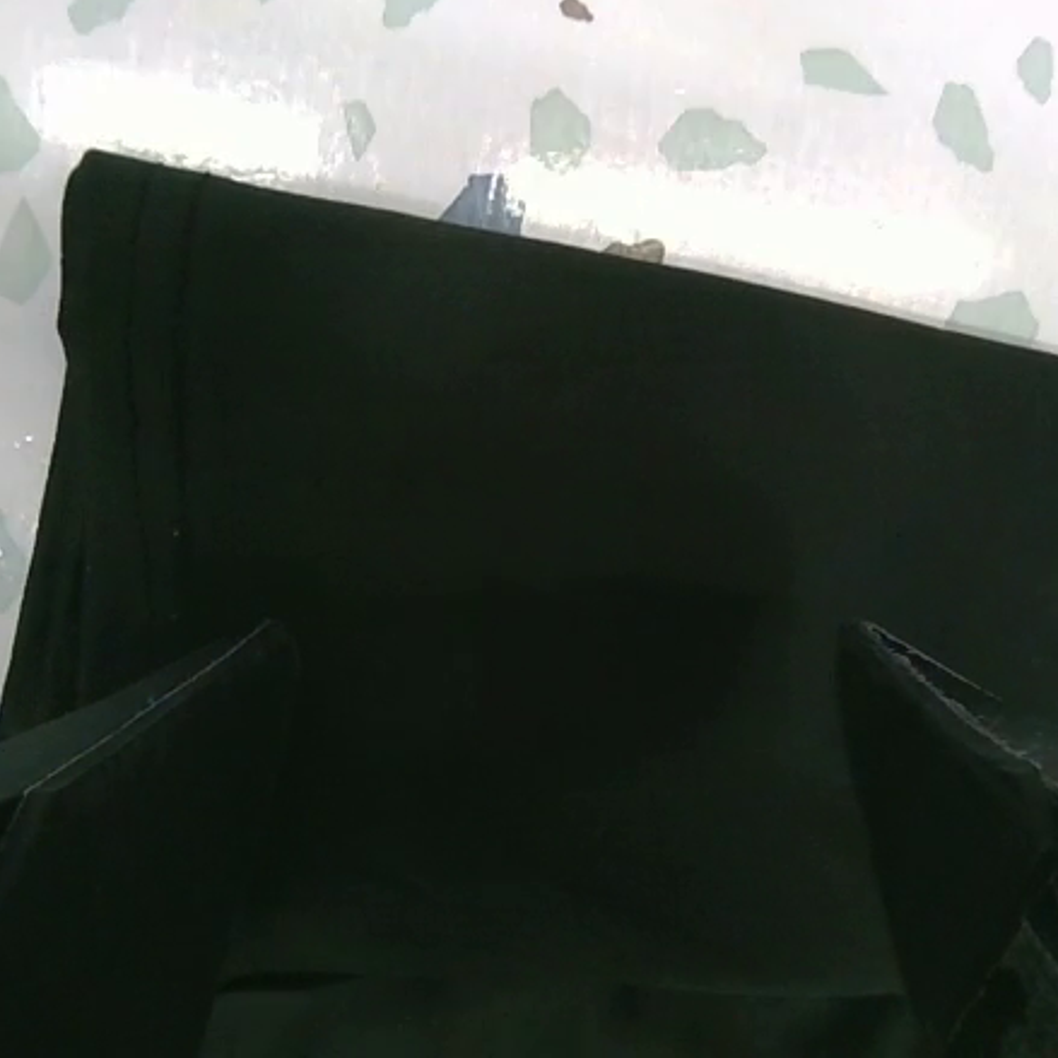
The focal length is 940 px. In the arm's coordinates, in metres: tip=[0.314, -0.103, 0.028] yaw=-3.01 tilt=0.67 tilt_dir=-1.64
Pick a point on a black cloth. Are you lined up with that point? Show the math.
Black cloth: at (562, 504)
Going straight down, the gripper lands at: (551, 612)
Offset right in the picture ≈ 0.002 m
Offset up in the picture ≈ 0.019 m
Picture right, in the arm's axes = (cos(yaw), sin(yaw)) = (cos(-3.01), sin(-3.01)) = (-0.991, -0.131)
Picture up, in the arm's axes = (-sin(yaw), cos(yaw)) = (0.131, -0.991)
Move = offset right × picture right + offset up × picture up = 0.002 × (-0.991, -0.131) + 0.019 × (0.131, -0.991) = (0.001, -0.019) m
Target = tip + move = (0.314, -0.103) + (0.001, -0.019) = (0.315, -0.122) m
Length of the move = √(0.001² + (-0.019)²) = 0.019 m
Lined up (within 0.02 m)? 0.019 < 0.02, so yes
